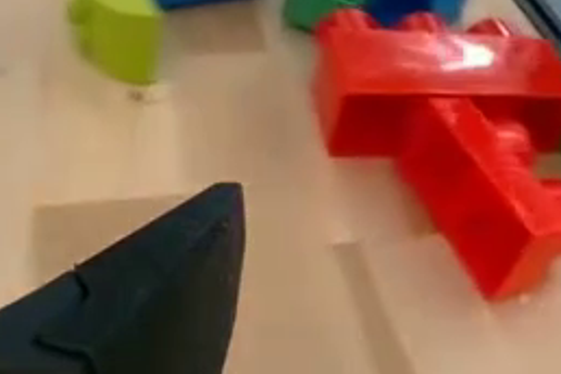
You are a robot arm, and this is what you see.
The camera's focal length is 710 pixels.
- How wide does the red brick at x=446, y=116 measure?
- The true width of the red brick at x=446, y=116 is 4.3cm.
- Estimate the actual length of the red brick at x=446, y=116.
- A ruler laid along the red brick at x=446, y=116 would read about 6.8cm.
